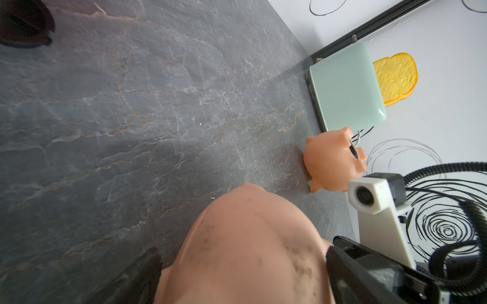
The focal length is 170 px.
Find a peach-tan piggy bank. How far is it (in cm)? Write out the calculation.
Pixel: (331, 163)
Endpoints: (329, 131), (342, 190)
Size in pixels = sqrt((342 - 329)^2 + (190 - 131)^2) = 60 px
Physical size ≈ 11.0 cm
Distance from the camera = focal length * physical size / size in pixels = 170 * 11.0 / 60 = 31.2 cm
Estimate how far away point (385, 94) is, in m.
0.46
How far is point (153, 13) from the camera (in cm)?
16.2
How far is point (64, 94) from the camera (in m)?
0.10
